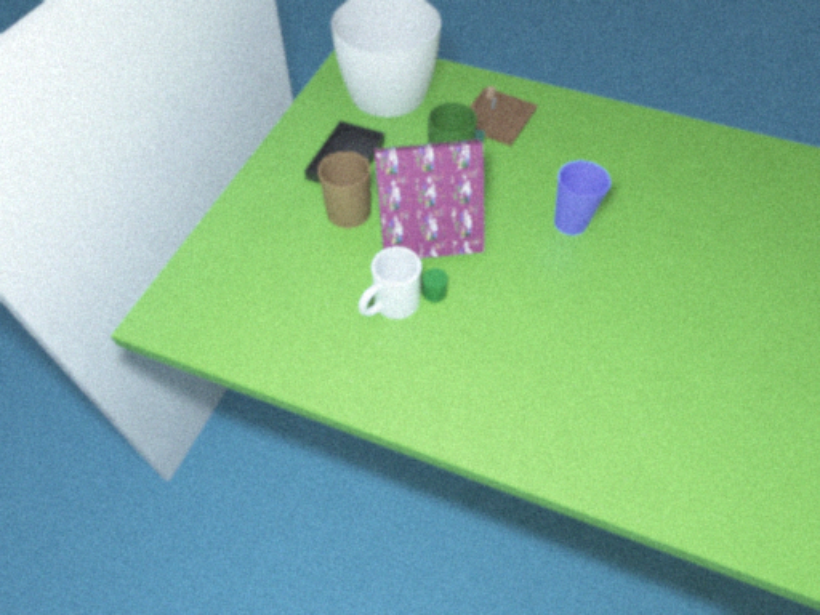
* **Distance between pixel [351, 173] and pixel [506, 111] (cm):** 34.5 centimeters
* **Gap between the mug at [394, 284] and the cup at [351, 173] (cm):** 12.2 centimeters
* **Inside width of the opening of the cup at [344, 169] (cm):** 7.4 centimeters
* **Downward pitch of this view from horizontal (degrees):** 55 deg
